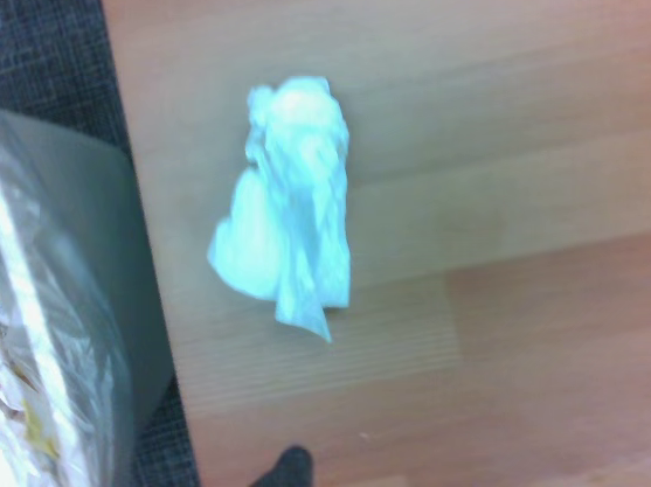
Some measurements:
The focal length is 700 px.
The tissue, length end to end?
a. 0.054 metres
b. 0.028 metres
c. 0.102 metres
c

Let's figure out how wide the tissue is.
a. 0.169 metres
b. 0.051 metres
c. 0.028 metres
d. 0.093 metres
b

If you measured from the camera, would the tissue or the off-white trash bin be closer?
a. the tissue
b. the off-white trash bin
a

